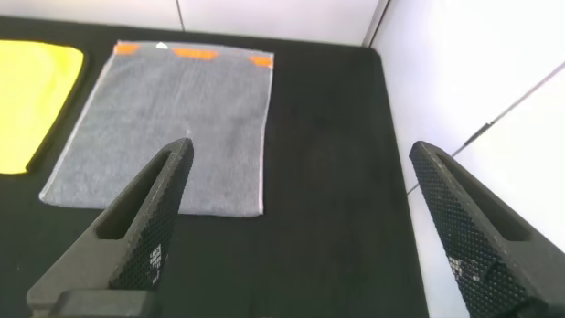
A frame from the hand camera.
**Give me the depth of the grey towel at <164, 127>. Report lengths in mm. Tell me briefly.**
Approximately 509 millimetres.

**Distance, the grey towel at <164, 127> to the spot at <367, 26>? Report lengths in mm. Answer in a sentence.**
My estimate is 478 millimetres.

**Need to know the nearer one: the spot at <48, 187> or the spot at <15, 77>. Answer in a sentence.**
I'd say the spot at <48, 187>.

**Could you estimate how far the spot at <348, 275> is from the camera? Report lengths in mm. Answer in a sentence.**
It's about 420 millimetres away.

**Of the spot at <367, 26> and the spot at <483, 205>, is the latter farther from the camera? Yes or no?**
No.

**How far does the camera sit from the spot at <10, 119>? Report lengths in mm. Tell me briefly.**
Approximately 501 millimetres.

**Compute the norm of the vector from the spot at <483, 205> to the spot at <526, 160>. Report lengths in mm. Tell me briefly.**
252 millimetres or so.

